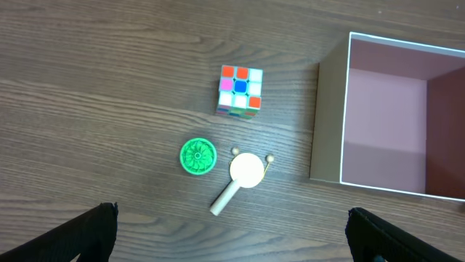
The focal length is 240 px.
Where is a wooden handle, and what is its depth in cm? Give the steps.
Location: (228, 193)
Edges: (212, 212), (237, 182)
Size in pixels = sqrt((237 - 212)^2 + (212 - 182)^2) = 39 px
Real size: about 5.4 cm
Distance from the camera = focal length * real size / size in pixels = 240 * 5.4 / 39 = 33.2 cm
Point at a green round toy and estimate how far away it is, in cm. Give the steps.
Location: (197, 156)
Edges: (185, 143), (211, 169)
Size in pixels = sqrt((211 - 185)^2 + (169 - 143)^2) = 37 px
Real size: about 5.1 cm
Distance from the camera = focal length * real size / size in pixels = 240 * 5.1 / 37 = 33.1 cm
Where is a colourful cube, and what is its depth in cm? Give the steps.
Location: (240, 100)
Edges: (218, 89), (260, 95)
Size in pixels = sqrt((260 - 218)^2 + (95 - 89)^2) = 42 px
Real size: about 5.6 cm
Distance from the camera = focal length * real size / size in pixels = 240 * 5.6 / 42 = 32.0 cm
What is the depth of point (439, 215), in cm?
36.6
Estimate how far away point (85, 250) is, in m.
0.077
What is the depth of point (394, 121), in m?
0.381
